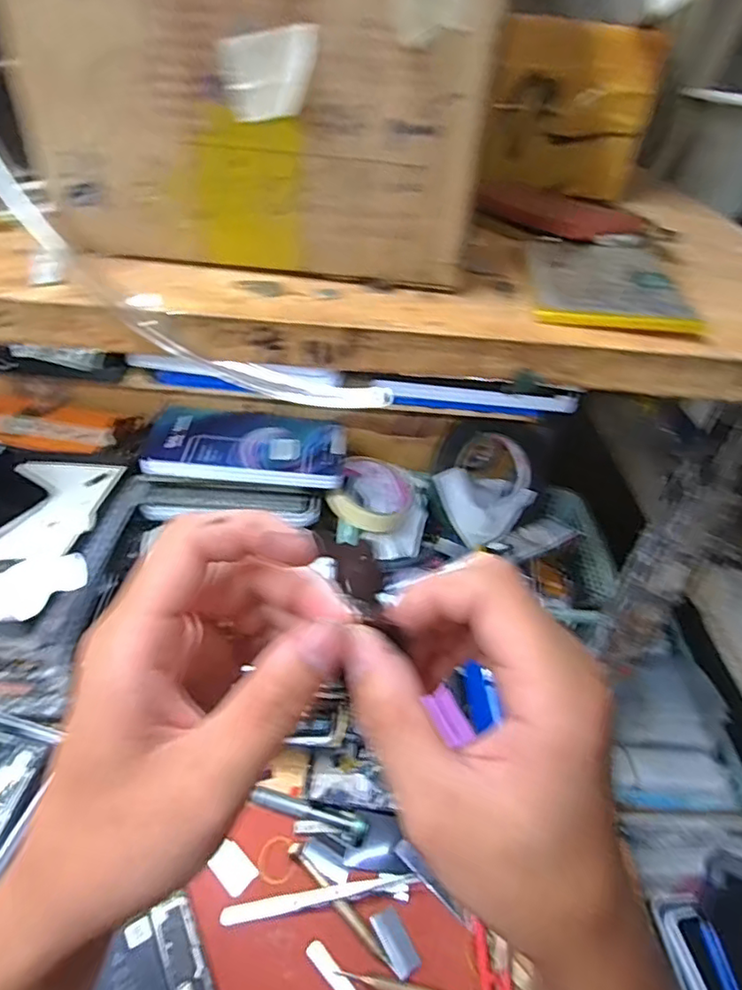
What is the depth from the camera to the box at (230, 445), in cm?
58.5
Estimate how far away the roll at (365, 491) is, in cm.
64.2
